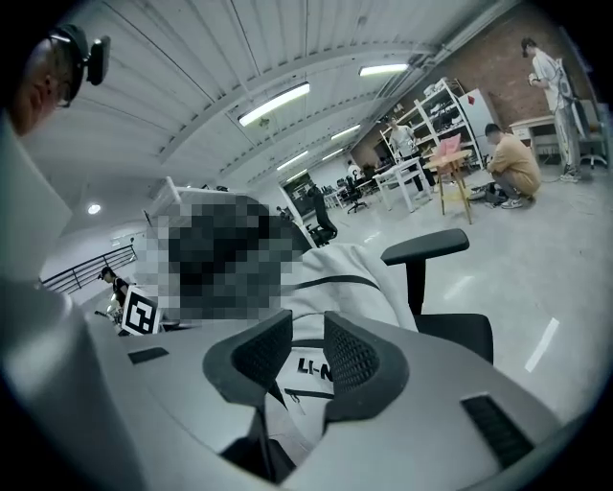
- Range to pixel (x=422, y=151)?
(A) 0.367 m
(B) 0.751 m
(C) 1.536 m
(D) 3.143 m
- D
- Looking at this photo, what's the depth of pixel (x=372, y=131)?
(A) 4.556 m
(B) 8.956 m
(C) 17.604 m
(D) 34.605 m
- A
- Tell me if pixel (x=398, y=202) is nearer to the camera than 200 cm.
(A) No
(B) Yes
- A
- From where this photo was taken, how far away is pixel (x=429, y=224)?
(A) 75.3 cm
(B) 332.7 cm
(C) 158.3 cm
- C
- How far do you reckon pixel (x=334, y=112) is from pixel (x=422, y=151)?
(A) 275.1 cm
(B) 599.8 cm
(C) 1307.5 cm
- A
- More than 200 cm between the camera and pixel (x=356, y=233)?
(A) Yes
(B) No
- A
